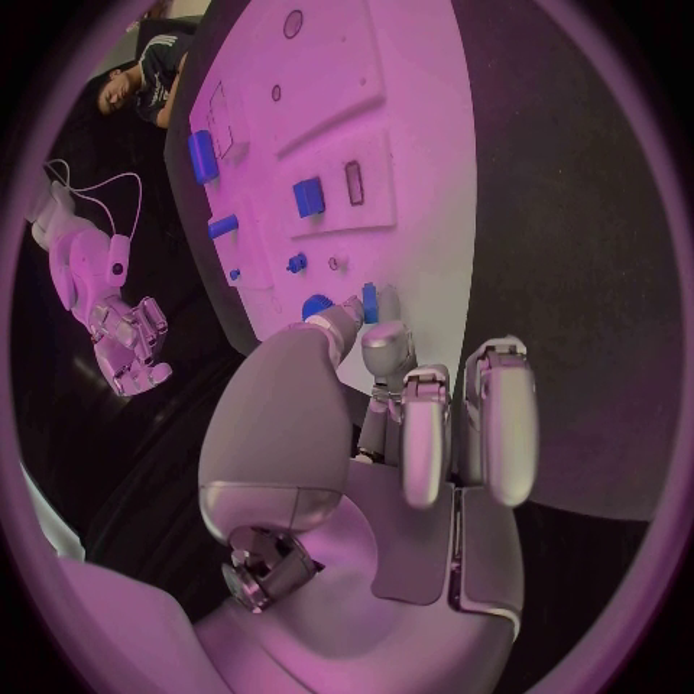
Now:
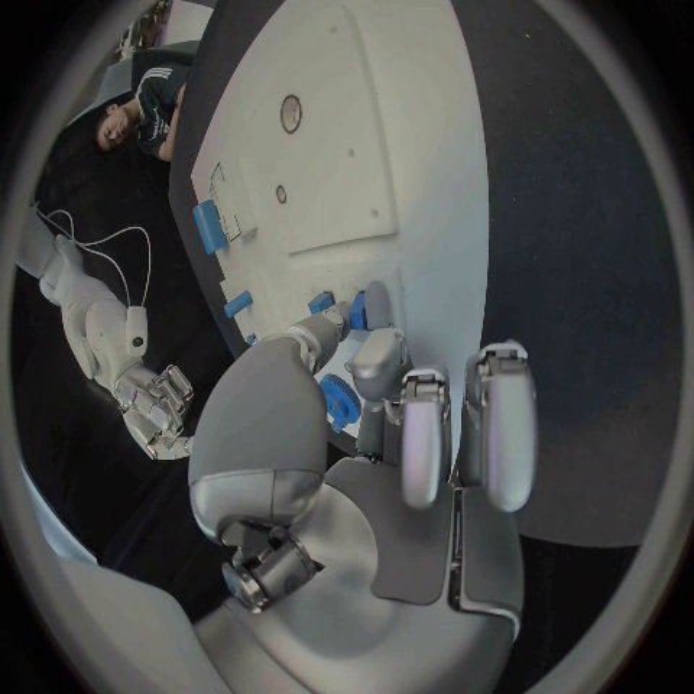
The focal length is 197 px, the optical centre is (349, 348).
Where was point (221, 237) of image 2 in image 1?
[213, 161]
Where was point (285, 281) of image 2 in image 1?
[272, 189]
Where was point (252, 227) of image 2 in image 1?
[245, 140]
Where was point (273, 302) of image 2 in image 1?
[259, 221]
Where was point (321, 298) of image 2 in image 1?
[307, 182]
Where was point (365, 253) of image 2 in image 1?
[354, 128]
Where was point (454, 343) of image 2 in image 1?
[453, 215]
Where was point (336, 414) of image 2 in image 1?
hidden
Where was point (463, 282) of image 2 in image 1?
[457, 142]
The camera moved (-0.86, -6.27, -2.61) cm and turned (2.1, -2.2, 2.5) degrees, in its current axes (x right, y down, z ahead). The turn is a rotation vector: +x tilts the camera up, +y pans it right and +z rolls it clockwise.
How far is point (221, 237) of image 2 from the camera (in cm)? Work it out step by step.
Same point in image 1: (213, 161)
Lens distortion: too large to triangulate
Estimated depth ~ 22.5 cm
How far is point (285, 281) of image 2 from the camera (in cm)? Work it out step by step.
Same point in image 1: (272, 189)
Lens distortion: too large to triangulate
Estimated depth ~ 20.0 cm
